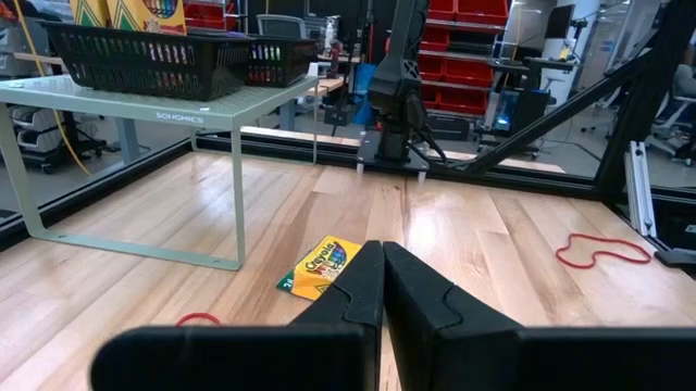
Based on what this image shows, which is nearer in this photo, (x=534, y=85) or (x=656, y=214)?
(x=656, y=214)

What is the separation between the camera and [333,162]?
63.1 cm

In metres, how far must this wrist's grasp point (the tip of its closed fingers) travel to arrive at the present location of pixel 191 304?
0.249

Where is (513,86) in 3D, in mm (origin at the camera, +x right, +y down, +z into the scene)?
(1661, -1146, 3570)

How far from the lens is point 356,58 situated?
137.63 inches

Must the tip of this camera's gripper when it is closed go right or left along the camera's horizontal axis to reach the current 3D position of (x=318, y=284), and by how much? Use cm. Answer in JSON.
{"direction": "left", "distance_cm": 3.9}

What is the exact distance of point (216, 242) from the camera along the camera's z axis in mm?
384

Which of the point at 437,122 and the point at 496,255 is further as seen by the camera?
the point at 437,122

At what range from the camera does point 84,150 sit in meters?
2.513

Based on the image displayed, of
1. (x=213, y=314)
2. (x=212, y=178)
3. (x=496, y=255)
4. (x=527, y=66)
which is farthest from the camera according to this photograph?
(x=527, y=66)

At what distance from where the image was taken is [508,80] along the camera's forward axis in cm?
355.3

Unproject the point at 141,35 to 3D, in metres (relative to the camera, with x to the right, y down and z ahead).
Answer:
(-0.172, -0.135, 0.287)

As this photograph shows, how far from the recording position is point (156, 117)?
0.944 ft

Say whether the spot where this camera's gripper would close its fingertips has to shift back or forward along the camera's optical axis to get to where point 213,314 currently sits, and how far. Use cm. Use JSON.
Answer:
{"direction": "forward", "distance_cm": 18.1}

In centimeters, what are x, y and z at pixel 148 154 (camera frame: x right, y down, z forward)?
(-31.7, -6.9, 54.8)

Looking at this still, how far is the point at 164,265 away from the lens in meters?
0.341

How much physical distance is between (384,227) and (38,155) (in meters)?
2.757

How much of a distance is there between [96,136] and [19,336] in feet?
10.280

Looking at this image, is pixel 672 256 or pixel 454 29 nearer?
pixel 672 256

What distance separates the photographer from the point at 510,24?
140.18 inches

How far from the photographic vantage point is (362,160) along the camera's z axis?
61.0 centimetres

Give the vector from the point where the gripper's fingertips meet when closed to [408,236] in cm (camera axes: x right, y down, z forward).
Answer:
(6.1, 2.7, 32.5)

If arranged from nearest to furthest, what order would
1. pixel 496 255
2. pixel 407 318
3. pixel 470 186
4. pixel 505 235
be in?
pixel 407 318 → pixel 496 255 → pixel 505 235 → pixel 470 186

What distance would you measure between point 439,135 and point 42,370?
3.535 metres

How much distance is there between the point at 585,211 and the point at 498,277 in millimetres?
281

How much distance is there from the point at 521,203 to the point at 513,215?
0.172 ft

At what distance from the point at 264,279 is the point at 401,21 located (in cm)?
43.8
